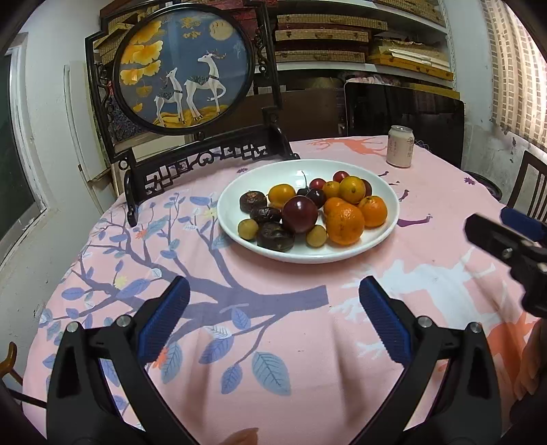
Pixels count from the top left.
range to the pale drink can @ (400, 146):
0.385 meters
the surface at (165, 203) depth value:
0.378 meters
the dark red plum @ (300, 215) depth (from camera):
0.217 meters
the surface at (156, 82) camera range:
0.299 meters
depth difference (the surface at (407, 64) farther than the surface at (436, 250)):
0.600 meters
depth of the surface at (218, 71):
0.354 meters
